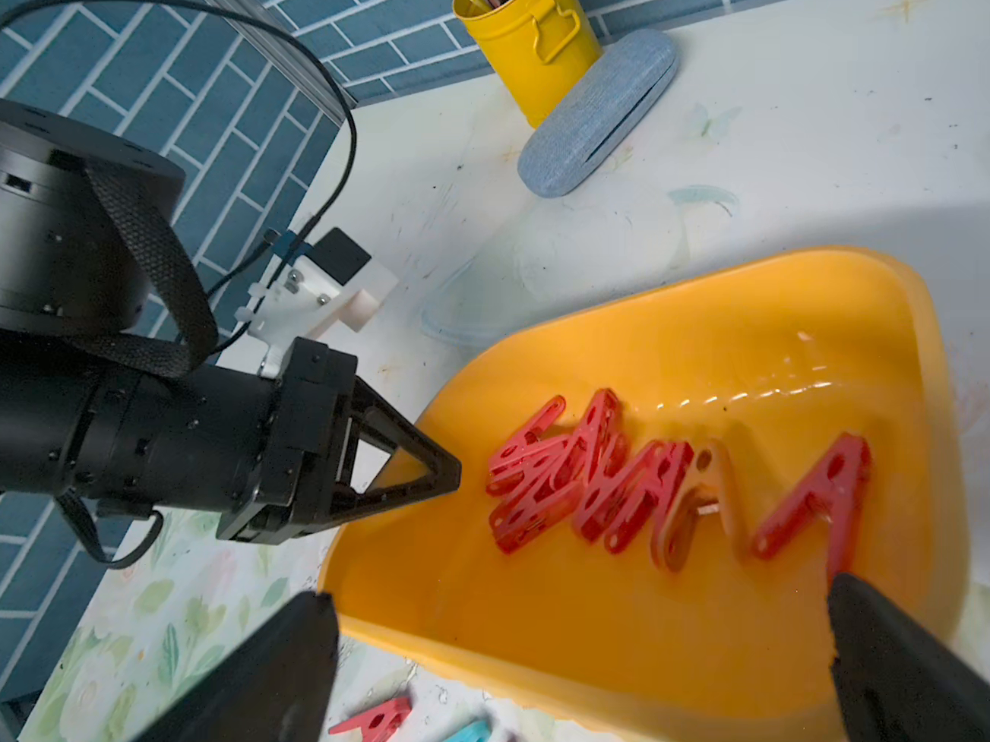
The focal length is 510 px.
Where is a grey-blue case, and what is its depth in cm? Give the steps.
Location: (598, 119)
Opposite edges: (532, 192), (665, 33)
Size in pixels = sqrt((665 - 532)^2 + (192 - 33)^2) = 207 px
Actual size ≈ 16.0 cm
Depth = focal length * actual size / size in pixels = 510 * 16.0 / 207 = 39.4 cm
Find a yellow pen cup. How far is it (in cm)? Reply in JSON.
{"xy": [532, 40], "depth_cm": 40.3}
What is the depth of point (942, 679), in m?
0.065
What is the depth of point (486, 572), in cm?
27.5
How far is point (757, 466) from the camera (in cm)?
23.8
